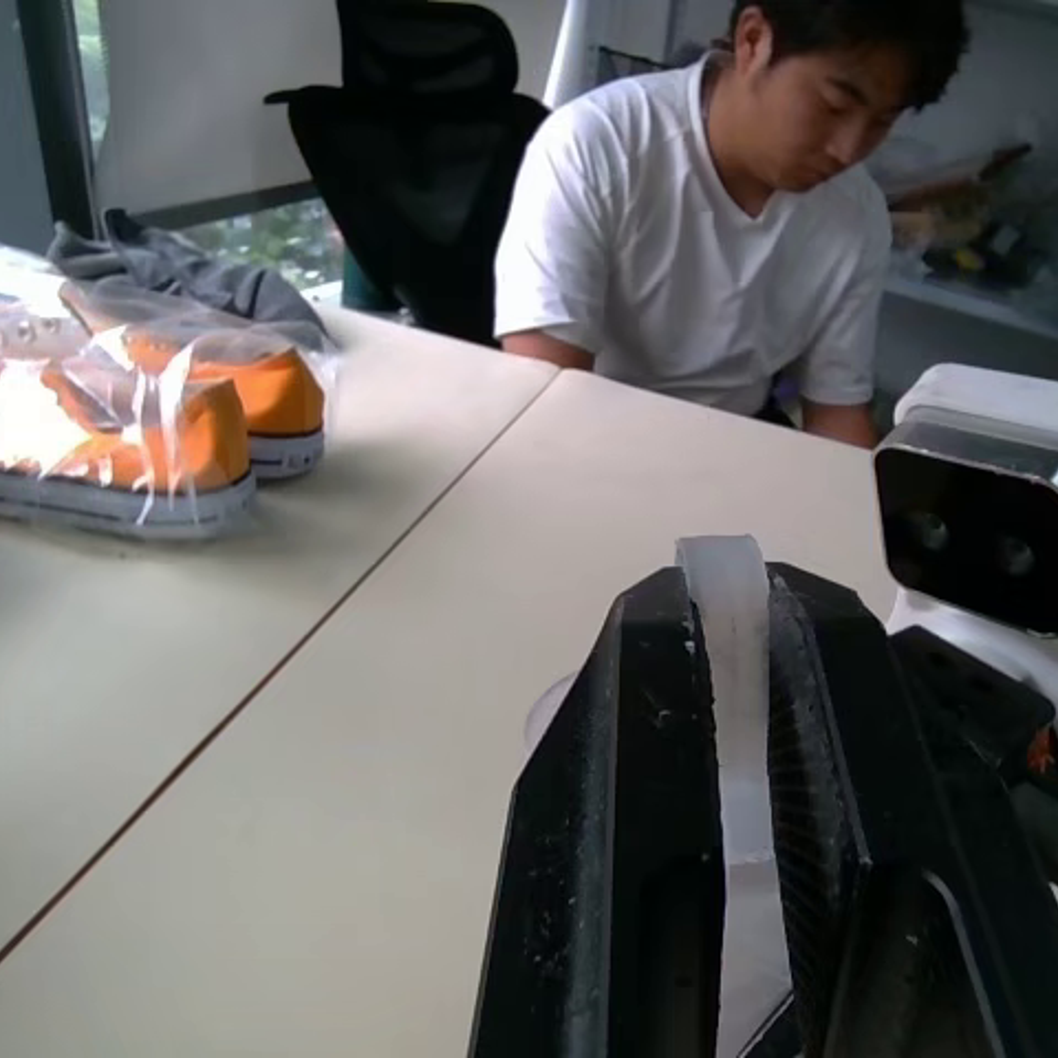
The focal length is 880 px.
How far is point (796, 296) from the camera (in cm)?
101.4
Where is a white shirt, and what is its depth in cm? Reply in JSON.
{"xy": [631, 258], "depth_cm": 93.2}
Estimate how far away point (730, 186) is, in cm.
93.0
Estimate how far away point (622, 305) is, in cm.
95.9
